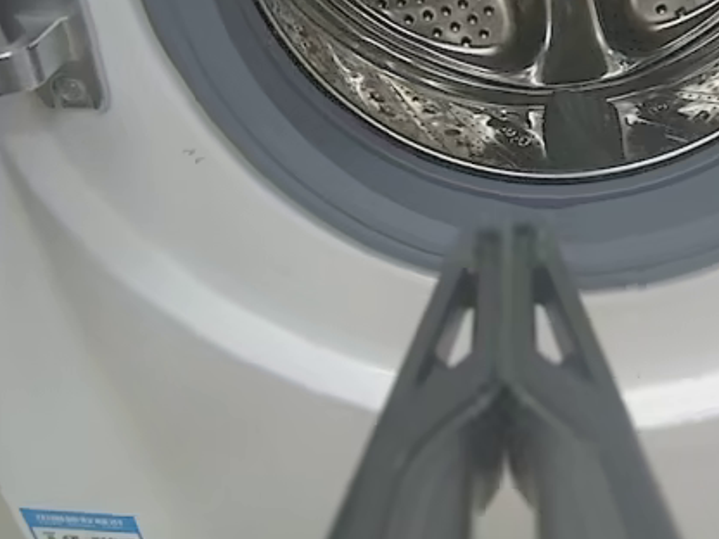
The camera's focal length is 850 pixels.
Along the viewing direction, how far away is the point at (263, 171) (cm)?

38.7

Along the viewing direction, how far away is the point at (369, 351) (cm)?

44.8

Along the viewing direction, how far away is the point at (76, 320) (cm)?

43.6

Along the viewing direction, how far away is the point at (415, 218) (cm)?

39.4

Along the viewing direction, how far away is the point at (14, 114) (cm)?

37.7

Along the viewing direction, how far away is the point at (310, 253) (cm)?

41.6

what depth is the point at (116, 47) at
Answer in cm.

36.3

